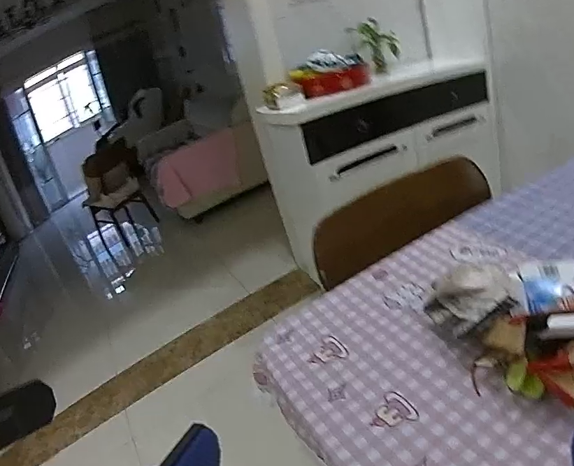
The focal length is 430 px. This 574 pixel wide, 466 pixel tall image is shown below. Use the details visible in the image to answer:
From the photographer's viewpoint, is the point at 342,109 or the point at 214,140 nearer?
the point at 342,109

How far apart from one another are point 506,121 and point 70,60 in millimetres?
5880

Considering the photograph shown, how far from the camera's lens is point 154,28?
5466 millimetres

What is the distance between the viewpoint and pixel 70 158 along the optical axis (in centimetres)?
565.4

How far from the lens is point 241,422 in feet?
4.682

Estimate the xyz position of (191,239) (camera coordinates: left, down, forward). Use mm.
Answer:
(693, 29, 3049)

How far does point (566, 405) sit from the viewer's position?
0.351 meters

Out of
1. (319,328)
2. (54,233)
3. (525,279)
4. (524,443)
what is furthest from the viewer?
(54,233)

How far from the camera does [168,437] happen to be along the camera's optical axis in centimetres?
146.1

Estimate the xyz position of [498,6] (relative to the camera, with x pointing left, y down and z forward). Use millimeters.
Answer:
(-783, -976, 1435)

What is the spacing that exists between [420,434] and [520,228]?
18.60 inches

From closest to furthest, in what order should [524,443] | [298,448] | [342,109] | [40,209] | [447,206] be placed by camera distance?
[524,443]
[447,206]
[298,448]
[342,109]
[40,209]

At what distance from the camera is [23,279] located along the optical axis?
148.42 inches

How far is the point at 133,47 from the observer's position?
18.503 ft

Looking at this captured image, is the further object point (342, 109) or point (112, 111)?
point (112, 111)

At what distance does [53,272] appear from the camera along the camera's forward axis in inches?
139.76

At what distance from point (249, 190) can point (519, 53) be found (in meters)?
2.434

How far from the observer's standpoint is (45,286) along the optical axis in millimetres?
3345

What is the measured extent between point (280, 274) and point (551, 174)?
156.0cm

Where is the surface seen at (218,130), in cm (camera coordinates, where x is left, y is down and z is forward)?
(54.0, -78.1, 318.5)

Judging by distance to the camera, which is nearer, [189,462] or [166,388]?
[189,462]

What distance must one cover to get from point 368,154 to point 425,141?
0.898 ft

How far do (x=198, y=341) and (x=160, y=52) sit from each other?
4999 millimetres
